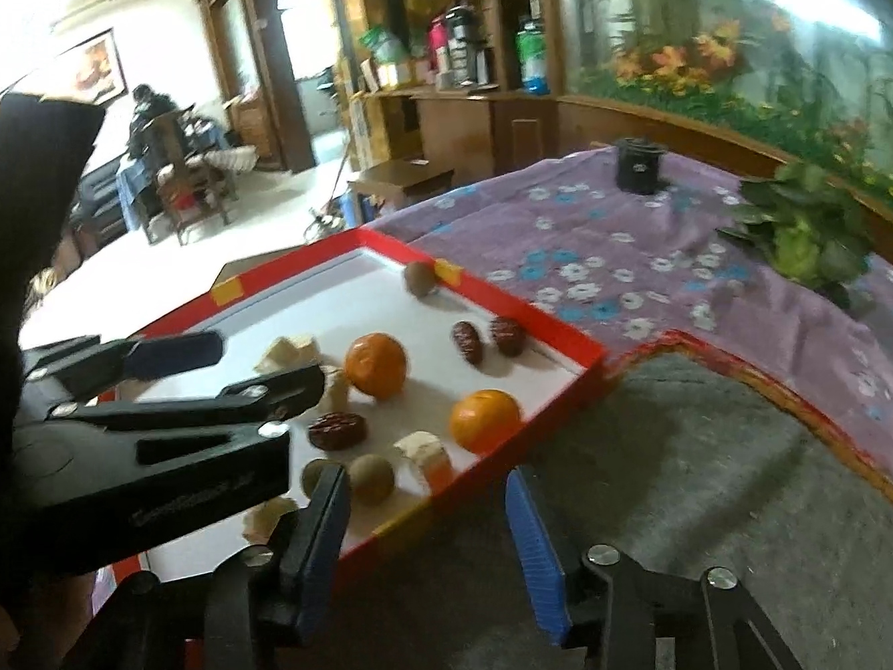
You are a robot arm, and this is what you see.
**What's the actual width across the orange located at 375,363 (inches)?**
1.3 in

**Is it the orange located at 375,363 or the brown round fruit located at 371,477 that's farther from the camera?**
the orange

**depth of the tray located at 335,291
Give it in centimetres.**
32.1 cm

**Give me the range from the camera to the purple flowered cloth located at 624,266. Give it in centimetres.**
31.1 cm

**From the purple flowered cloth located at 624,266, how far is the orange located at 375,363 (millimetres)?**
236 mm

